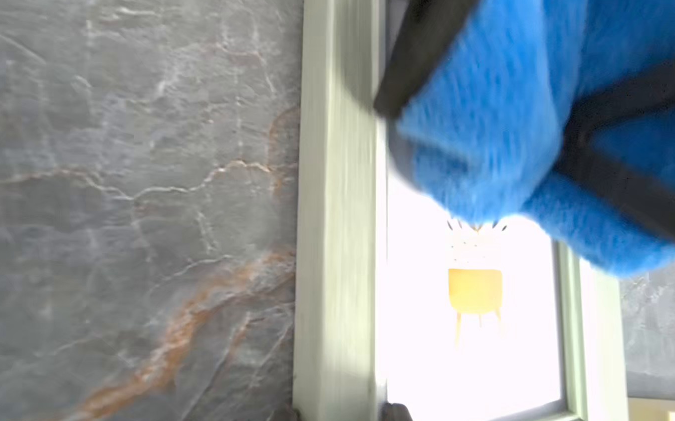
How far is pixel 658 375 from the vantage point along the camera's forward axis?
8.09 inches

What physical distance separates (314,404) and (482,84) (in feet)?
0.266

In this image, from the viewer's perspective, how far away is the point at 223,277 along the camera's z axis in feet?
0.301

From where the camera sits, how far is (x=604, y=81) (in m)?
0.093

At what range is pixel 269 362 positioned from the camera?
94mm

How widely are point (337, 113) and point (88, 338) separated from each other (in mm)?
82

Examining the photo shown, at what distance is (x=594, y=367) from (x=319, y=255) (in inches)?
5.57

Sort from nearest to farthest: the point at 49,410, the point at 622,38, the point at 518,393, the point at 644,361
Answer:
the point at 49,410 < the point at 622,38 < the point at 518,393 < the point at 644,361

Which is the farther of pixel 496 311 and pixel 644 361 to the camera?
pixel 644 361

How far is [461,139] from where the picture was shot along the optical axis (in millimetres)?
84

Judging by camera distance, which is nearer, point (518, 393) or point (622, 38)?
point (622, 38)

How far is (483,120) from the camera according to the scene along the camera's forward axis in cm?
8.0

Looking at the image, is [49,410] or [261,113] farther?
[261,113]

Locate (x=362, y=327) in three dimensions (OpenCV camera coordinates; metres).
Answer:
(0.007, 0.030, 0.089)

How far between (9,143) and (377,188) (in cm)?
8.9

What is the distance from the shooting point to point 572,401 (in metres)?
0.145

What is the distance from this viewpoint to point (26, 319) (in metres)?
0.071

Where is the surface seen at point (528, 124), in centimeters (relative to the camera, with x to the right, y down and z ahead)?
(4.4, -1.8, 8.1)

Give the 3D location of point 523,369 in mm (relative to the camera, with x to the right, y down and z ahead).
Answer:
(78, 63, 139)

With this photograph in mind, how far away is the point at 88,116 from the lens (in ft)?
0.270

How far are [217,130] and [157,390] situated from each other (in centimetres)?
6.7

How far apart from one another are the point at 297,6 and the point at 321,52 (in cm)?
2.5

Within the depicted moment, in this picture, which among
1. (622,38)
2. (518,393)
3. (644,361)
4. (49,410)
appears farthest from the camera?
(644,361)
